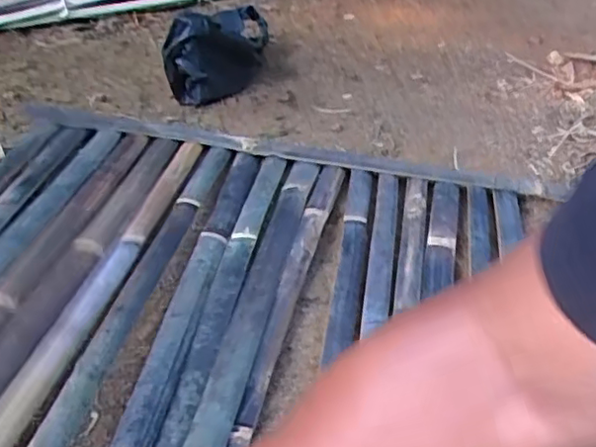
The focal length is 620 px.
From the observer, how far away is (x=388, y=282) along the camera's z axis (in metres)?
0.811

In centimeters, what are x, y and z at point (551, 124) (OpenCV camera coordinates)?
(48.1, -18.8, 120.0)

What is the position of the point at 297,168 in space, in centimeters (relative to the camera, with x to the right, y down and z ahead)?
(-0.2, -8.7, 100.4)

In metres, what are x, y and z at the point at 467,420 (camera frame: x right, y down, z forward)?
(0.075, 0.088, 0.275)

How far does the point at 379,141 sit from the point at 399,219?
9.01 inches

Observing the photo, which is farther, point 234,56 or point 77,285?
point 234,56

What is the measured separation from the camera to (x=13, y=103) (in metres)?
1.163

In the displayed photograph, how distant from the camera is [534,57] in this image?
144.2cm

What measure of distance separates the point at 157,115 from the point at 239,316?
1.710 feet

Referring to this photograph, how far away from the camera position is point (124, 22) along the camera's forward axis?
145.8 centimetres

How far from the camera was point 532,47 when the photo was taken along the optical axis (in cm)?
148.1

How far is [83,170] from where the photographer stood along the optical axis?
38.20 inches

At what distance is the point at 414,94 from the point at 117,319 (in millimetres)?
814

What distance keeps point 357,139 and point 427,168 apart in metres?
0.140

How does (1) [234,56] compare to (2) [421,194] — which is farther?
(1) [234,56]

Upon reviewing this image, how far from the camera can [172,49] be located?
1105 millimetres

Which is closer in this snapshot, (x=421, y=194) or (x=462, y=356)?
(x=462, y=356)

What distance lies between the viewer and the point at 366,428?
0.949 ft

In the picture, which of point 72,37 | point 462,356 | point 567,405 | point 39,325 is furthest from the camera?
point 72,37

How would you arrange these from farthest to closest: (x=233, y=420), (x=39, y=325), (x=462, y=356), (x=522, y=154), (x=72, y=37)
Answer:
(x=72, y=37) > (x=522, y=154) > (x=39, y=325) > (x=233, y=420) > (x=462, y=356)

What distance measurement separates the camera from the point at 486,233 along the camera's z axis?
0.895 meters

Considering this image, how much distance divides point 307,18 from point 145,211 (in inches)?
31.12

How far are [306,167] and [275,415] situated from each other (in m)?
0.454
